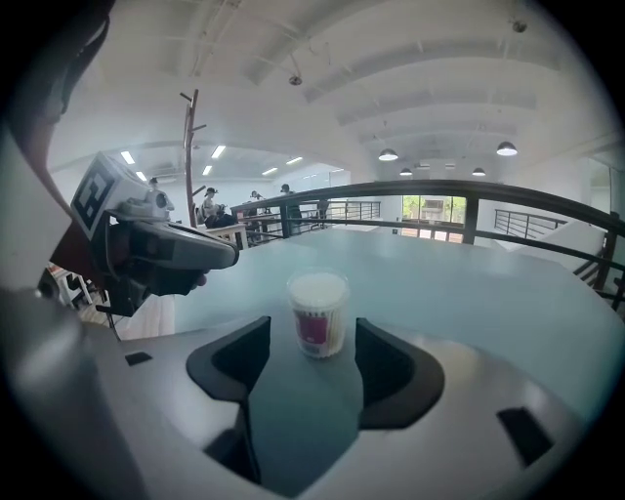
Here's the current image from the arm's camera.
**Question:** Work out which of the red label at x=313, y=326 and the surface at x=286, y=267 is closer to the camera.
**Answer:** red label at x=313, y=326

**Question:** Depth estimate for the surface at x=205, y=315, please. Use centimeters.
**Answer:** 20.6

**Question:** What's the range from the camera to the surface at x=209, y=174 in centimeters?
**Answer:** 468.0

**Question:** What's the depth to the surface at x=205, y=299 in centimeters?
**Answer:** 25.3

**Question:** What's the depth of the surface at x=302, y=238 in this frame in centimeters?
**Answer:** 73.1

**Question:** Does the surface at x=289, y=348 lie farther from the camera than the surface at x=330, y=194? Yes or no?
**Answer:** no

